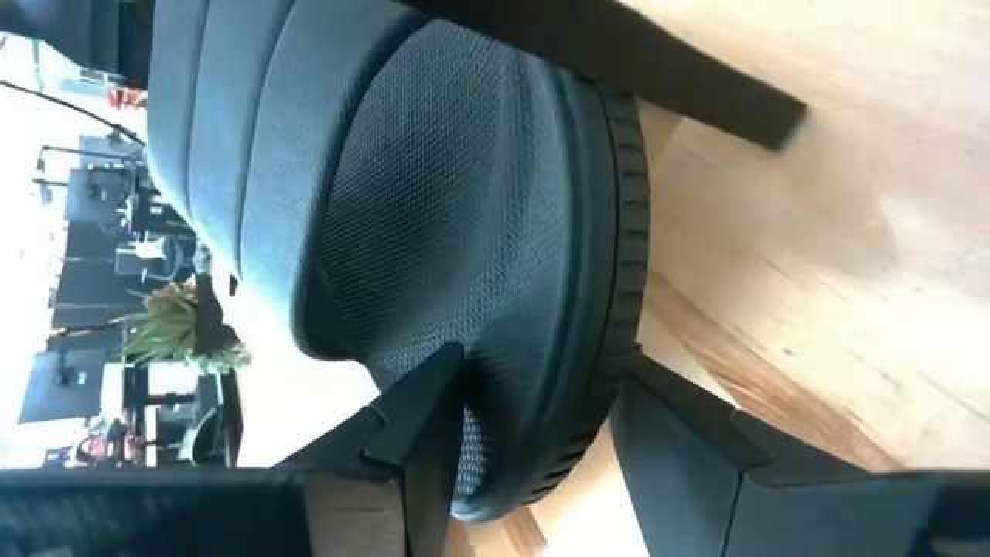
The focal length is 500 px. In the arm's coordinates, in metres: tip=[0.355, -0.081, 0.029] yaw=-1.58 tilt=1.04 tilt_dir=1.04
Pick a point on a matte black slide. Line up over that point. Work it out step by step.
Matte black slide: at (450, 232)
Where the gripper would land: (544, 370)
Error right in the picture ~ -0.004 m
Error up in the picture ~ 0.029 m
Picture right, in the arm's axes = (cos(yaw), sin(yaw)) = (cos(-1.58), sin(-1.58)) = (-0.009, -1.000)
Picture up, in the arm's axes = (-sin(yaw), cos(yaw)) = (1.000, -0.009)
Move = error right * picture right + error up * picture up = -0.004 * (-0.009, -1.000) + 0.029 * (1.000, -0.009) = (0.029, 0.004) m
Target = tip + move = (0.355, -0.081) + (0.029, 0.004) = (0.384, -0.077) m
Length of the move = sqrt(0.029**2 + 0.004**2) = 0.029 m
Lined up to begin with (within 0.02 m)? 0.029 >= 0.02, so no
